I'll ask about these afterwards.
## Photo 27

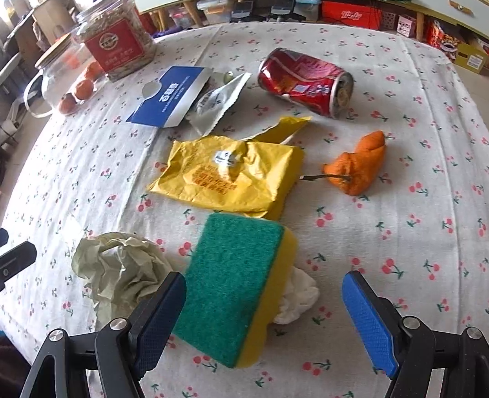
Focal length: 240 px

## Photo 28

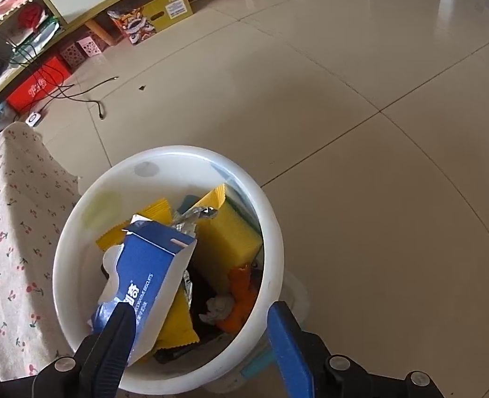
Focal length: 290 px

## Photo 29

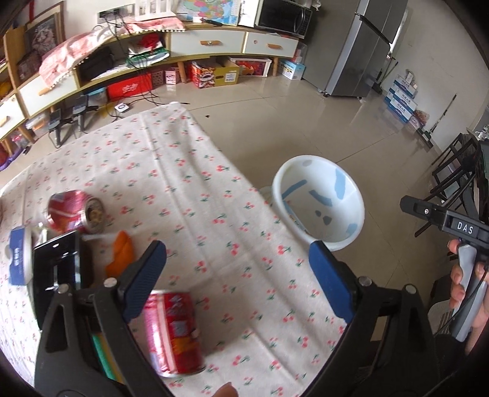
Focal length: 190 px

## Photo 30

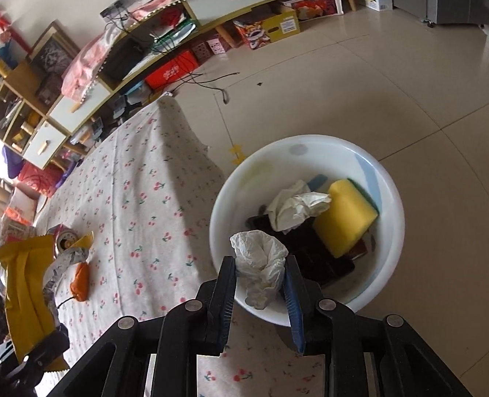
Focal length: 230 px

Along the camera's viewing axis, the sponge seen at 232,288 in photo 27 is 13cm out.
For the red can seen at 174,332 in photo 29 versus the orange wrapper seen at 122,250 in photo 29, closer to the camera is the red can.
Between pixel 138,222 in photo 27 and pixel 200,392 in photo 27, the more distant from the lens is pixel 138,222 in photo 27.
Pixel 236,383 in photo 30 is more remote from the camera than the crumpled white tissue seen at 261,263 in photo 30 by 3cm.
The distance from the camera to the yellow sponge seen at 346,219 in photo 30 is 24cm.
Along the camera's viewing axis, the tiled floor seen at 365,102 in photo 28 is 62cm out.
